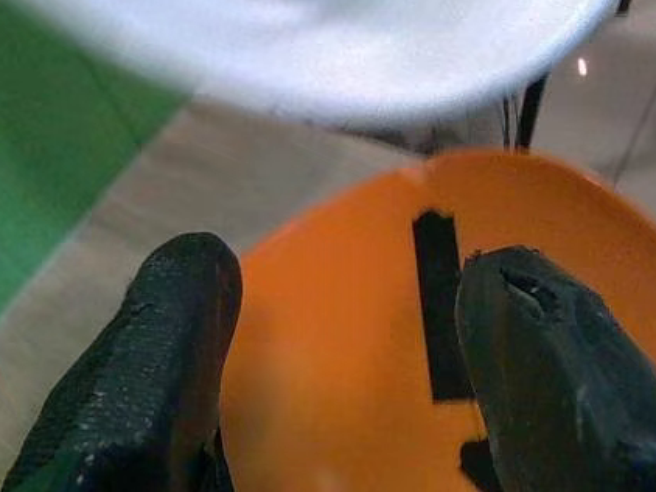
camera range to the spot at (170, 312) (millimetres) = 73
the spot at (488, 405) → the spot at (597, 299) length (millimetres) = 19
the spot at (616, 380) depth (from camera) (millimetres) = 68
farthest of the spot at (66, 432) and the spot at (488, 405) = spot at (488, 405)
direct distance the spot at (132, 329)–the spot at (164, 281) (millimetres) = 11
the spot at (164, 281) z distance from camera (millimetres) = 80
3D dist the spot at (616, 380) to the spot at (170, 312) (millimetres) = 49
